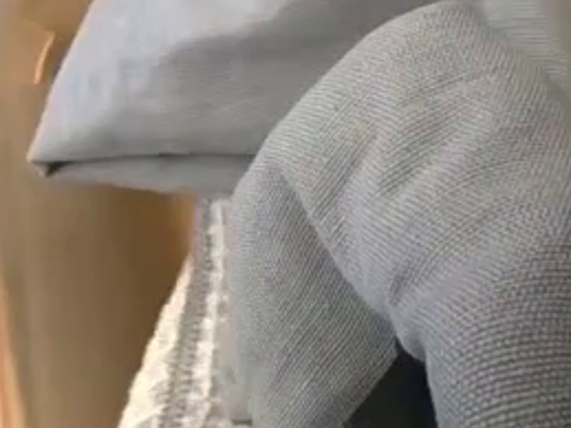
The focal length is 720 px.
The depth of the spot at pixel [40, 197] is 243 millimeters.
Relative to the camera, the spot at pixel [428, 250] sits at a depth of 84 millimeters.
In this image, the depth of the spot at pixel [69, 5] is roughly 244 millimeters.
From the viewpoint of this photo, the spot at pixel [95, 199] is 253 millimeters away.
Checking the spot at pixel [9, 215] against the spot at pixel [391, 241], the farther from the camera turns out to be the spot at pixel [9, 215].
